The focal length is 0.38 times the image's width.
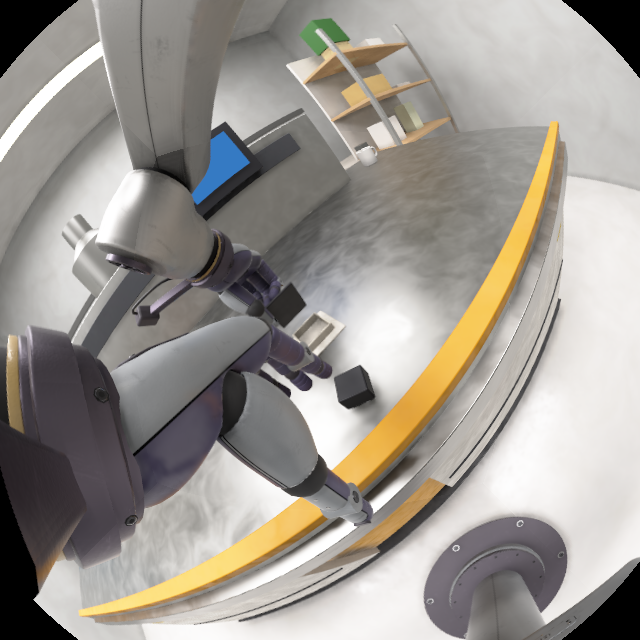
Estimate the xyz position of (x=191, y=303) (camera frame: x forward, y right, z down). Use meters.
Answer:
(0.762, -0.449, -0.058)

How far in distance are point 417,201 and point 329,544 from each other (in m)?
0.604

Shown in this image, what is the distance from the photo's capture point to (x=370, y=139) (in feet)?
5.626

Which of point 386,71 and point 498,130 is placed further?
point 386,71

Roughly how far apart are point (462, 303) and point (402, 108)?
2300mm

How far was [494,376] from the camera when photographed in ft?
0.670

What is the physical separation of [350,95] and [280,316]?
199.8 centimetres

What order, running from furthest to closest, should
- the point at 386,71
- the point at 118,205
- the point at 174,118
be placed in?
the point at 386,71
the point at 118,205
the point at 174,118

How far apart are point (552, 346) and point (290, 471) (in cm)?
127.7

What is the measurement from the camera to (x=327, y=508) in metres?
0.095

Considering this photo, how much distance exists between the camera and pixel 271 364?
7.79 inches

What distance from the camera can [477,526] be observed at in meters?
0.512

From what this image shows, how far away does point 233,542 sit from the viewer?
0.187 m

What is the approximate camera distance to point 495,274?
215 millimetres

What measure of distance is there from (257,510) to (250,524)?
0.071 ft

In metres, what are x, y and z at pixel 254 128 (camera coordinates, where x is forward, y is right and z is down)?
(2.348, -0.844, -2.467)

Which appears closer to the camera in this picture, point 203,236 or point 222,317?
point 203,236

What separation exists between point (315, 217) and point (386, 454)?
0.770 m

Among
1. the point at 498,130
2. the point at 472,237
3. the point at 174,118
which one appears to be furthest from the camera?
the point at 498,130

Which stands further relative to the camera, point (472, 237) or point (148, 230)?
point (472, 237)

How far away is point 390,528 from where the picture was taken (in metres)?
0.553

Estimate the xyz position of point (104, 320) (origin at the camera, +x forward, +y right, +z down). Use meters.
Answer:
(0.597, -0.740, 0.002)

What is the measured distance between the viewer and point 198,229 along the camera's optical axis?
0.181 m
